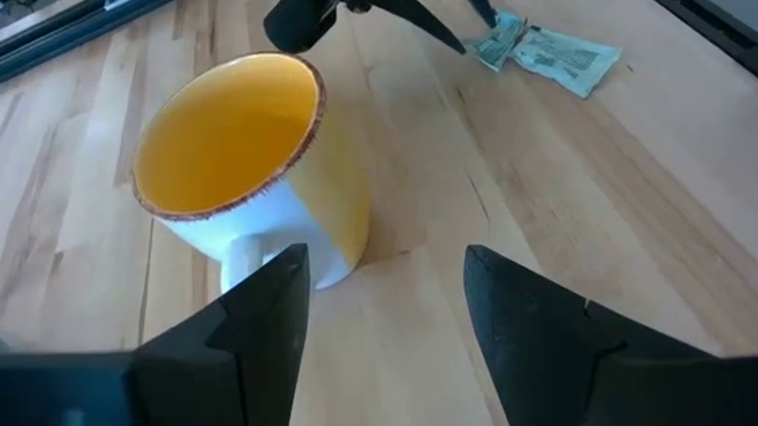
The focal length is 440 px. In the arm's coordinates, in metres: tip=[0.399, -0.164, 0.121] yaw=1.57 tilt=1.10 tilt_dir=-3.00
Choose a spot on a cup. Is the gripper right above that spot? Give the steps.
Cup: at (238, 212)
Where the gripper would land: (442, 391)
Gap right in the picture ≈ -0.052 m
Gap up in the picture ≈ 0.035 m
Picture right, in the arm's axes = (cos(yaw), sin(yaw)) = (cos(1.57), sin(1.57)) = (0.001, 1.000)
Picture up, in the arm's axes = (-sin(yaw), cos(yaw)) = (-1.000, 0.001)
Move = gap right × picture right + gap up × picture up = -0.052 × (0.001, 1.000) + 0.035 × (-1.000, 0.001) = (-0.035, -0.052) m
Goal = tip + move = (0.399, -0.164) + (-0.035, -0.052) = (0.364, -0.216) m
Length of the move = √((-0.035)² + (-0.052)²) = 0.063 m
Lined up (within 0.02 m)? 0.063 ≥ 0.02, so no
